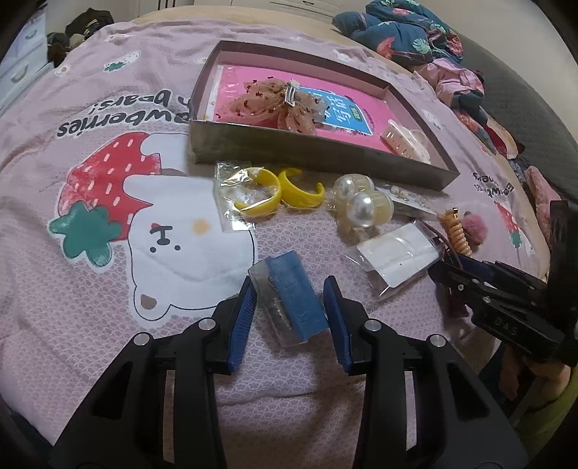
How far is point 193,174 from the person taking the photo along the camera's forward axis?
0.478ft

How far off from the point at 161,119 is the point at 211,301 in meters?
0.165

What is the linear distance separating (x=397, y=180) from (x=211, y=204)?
17.8 centimetres

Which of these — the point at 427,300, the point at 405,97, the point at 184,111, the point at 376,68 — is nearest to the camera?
the point at 427,300

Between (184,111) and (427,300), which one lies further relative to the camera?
(184,111)

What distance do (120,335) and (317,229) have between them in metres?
0.137

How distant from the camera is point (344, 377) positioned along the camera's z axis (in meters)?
0.102

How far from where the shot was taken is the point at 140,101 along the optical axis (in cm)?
16.0

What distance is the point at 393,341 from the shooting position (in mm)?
65

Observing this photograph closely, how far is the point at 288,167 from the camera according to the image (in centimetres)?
16.6

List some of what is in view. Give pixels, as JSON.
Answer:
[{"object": "pink strawberry bedspread", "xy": [90, 253]}, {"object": "yellow rings", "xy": [278, 191]}, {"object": "pink mesh bow", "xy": [278, 105]}]

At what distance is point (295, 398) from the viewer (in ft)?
0.301

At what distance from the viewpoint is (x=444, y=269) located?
0.481 ft

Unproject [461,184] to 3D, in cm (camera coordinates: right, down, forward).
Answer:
(27.5, -7.3, 26.9)

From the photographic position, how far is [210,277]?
112mm

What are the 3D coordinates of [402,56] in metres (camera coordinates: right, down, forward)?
(0.572, -0.875, 0.752)

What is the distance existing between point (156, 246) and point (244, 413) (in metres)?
0.101

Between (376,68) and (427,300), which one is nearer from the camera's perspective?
(427,300)
